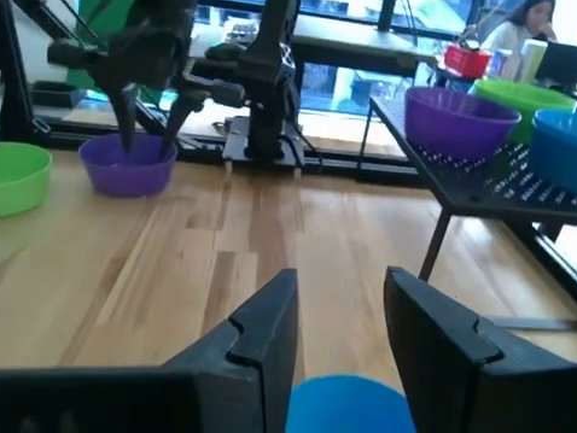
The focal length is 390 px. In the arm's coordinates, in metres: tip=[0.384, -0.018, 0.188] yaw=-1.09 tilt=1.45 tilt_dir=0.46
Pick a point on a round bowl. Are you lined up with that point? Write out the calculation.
Round bowl: pixel (339, 403)
Spot straight below the gripper: below the image
Gap right in the image ≈ 0.031 m
Gap up in the image ≈ 0.088 m
Image right, in the arm's axes = (cos(yaw), sin(yaw)) = (cos(-1.09), sin(-1.09)) = (0.462, -0.887)
Image up, in the arm's axes = (-sin(yaw), cos(yaw)) = (0.887, 0.462)
Move = gap right × image right + gap up × image up = 0.031 × (0.462, -0.887) + 0.088 × (0.887, 0.462) = (0.092, 0.013) m
Target = tip + move = (0.384, -0.018) + (0.092, 0.013) = (0.476, -0.005) m
Distance to move = √(0.092² + 0.013²) = 0.093 m
Lined up (within 0.02 m)? 0.093 ≥ 0.02, so no
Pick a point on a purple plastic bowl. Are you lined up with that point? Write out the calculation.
Purple plastic bowl: pixel (460, 126)
Spot straight below the gripper: below the image
Gap right in the image ≈ 0.136 m
Gap up in the image ≈ 0.280 m
Image right, in the arm's axes = (cos(yaw), sin(yaw)) = (cos(-1.09), sin(-1.09)) = (0.462, -0.887)
Image up, in the arm's axes = (-sin(yaw), cos(yaw)) = (0.887, 0.462)
Move = gap right × image right + gap up × image up = 0.136 × (0.462, -0.887) + 0.280 × (0.887, 0.462) = (0.311, 0.009) m
Target = tip + move = (0.384, -0.018) + (0.311, 0.009) = (0.695, -0.009) m
Distance to move = √(0.311² + 0.009²) = 0.311 m
Lined up (within 0.02 m)? 0.311 ≥ 0.02, so no
